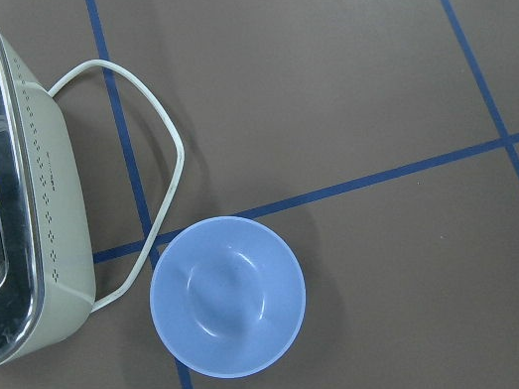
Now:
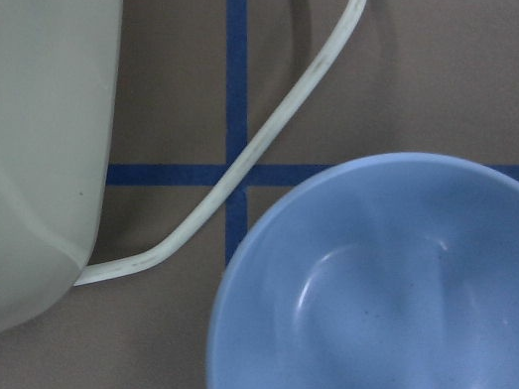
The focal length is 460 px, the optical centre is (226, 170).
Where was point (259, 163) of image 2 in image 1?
[158, 234]
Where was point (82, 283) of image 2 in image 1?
[94, 310]
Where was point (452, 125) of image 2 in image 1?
[238, 194]
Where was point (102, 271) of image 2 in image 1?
[101, 302]
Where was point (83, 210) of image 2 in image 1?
[89, 276]
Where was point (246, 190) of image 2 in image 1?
[155, 247]
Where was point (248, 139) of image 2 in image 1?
[151, 225]
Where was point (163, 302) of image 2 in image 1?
[132, 309]
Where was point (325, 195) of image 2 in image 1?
[183, 243]
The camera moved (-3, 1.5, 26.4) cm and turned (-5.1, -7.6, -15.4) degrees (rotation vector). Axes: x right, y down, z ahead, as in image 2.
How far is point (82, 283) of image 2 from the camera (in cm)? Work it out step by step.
In image 1: (94, 310)
Lens distortion: small
With the camera's turn undone = (94, 310) rotated by (5.1, 7.6, 15.4) degrees = (134, 233)
Disparity in x = 134 - 82 = 52 px
Pixels from centre = 134 - 226 = -92 px
Depth = (focal length * move right - pixels from centre * move ahead) / disparity = (460 * (-3) - (-92) * 26.4) / 52 = (-1380 - (-2428.8)) / 52 = 1048.8 / 52 = 20.2 cm
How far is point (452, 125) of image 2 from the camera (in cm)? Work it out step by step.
In image 1: (238, 194)
Lens distortion: small
With the camera's turn undone = (238, 194) rotated by (5.1, 7.6, 15.4) degrees = (297, 164)
Disparity in x = 297 - 452 = -155 px
Pixels from centre = 297 - 226 = 71 px
Depth = (focal length * move right - pixels from centre * move ahead) / disparity = (460 * (-3) - 71 * 26.4) / (-155) = (-1380 - 1874.4) / (-155) = -3254.4 / (-155) = 21.0 cm
